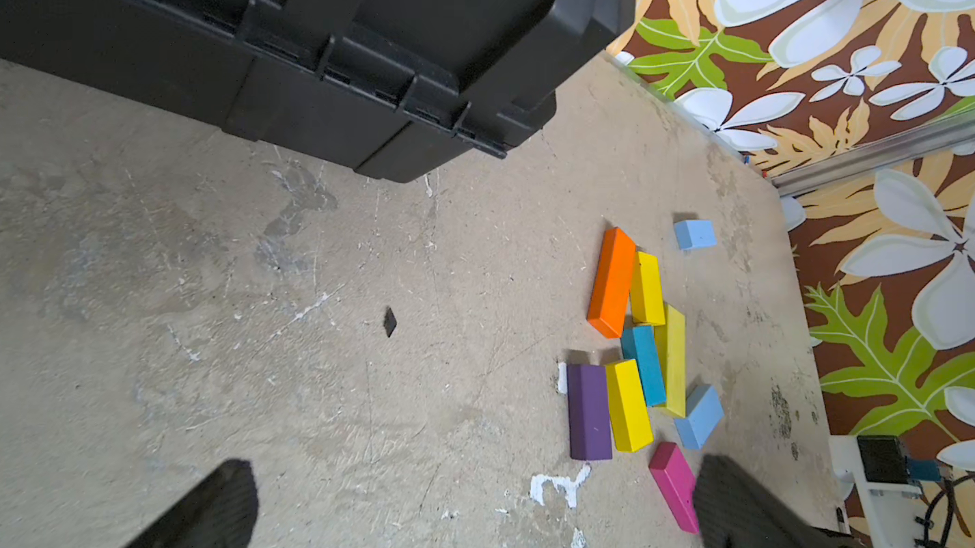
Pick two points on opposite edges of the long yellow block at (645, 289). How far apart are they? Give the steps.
True size ≈ 6.2 cm
Edge pixels: (643, 252), (648, 324)
Size in pixels = sqrt((648 - 643)^2 + (324 - 252)^2) = 72 px
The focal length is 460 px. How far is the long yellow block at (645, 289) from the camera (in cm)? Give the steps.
Depth = focal length * true size / size in pixels = 460 * 6.2 / 72 = 39.6 cm
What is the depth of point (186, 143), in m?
0.220
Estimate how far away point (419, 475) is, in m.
0.251
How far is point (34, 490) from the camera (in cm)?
16.1
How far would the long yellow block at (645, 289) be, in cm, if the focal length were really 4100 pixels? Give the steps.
Depth = focal length * true size / size in pixels = 4100 * 6.2 / 72 = 353.1 cm
